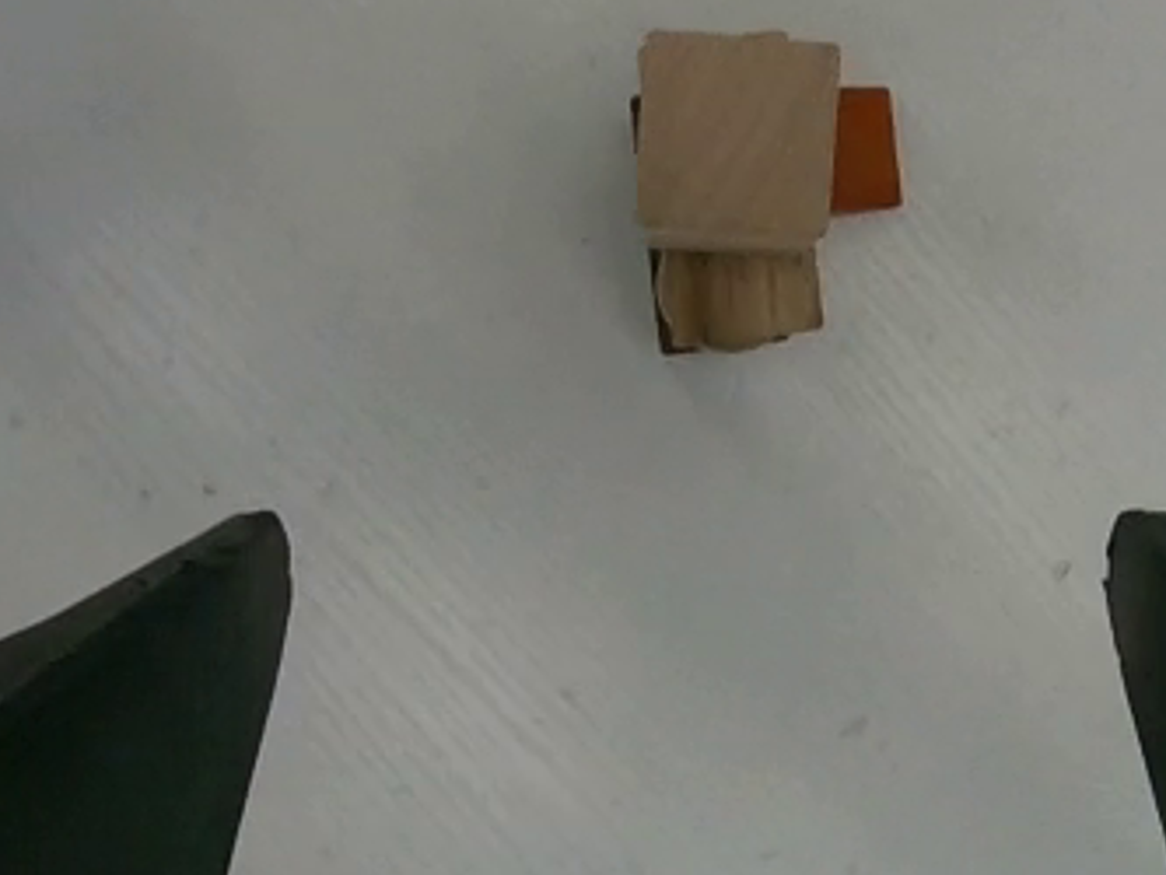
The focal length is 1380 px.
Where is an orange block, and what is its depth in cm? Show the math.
Pixel: (870, 183)
Edges: (866, 89), (866, 211)
Span in pixels = 211 - 89 = 122 px
Real span ~ 2.9 cm
Distance = focal length * real span / span in pixels = 1380 * 2.9 / 122 = 32.8 cm
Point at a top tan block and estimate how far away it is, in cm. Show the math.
Pixel: (737, 110)
Edges: (738, 36), (738, 250)
Span in pixels = 250 - 36 = 214 px
Real span ~ 3.2 cm
Distance = focal length * real span / span in pixels = 1380 * 3.2 / 214 = 20.6 cm
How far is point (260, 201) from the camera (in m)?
0.335
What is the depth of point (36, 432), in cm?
33.3
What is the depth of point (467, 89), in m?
0.337
